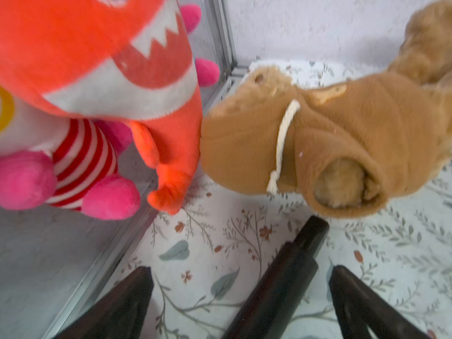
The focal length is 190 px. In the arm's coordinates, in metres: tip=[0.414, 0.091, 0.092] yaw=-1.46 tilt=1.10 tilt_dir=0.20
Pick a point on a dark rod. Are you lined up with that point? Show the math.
Dark rod: at (280, 278)
Spot straight below the gripper: (262, 285)
Error right in the image ≈ 0.013 m
Error up in the image ≈ 0.004 m
Image right, in the arm's axes = (cos(yaw), sin(yaw)) = (cos(-1.46), sin(-1.46)) = (0.111, -0.994)
Image up, in the arm's axes = (-sin(yaw), cos(yaw)) = (0.994, 0.111)
Move = error right × image right + error up × image up = 0.013 × (0.111, -0.994) + 0.004 × (0.994, 0.111) = (0.005, -0.012) m
New position = tip + move = (0.414, 0.091) + (0.005, -0.012) = (0.419, 0.079) m
Distance to move = √(0.005² + (-0.012)²) = 0.013 m
Lined up (within 0.02 m)? 0.013 < 0.02, so yes
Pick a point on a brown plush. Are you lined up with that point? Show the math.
Brown plush: at (325, 140)
Spot straight below the gripper: (262, 285)
Error right in the image ≈ 0.048 m
Error up in the image ≈ 0.059 m
Image right, in the arm's axes = (cos(yaw), sin(yaw)) = (cos(-1.46), sin(-1.46)) = (0.111, -0.994)
Image up, in the arm's axes = (-sin(yaw), cos(yaw)) = (0.994, 0.111)
Move = error right × image right + error up × image up = 0.048 × (0.111, -0.994) + 0.059 × (0.994, 0.111) = (0.064, -0.041) m
New position = tip + move = (0.414, 0.091) + (0.064, -0.041) = (0.478, 0.050) m
Distance to move = √(0.064² + (-0.041)²) = 0.076 m
Lined up (within 0.02 m)? 0.076 ≥ 0.02, so no
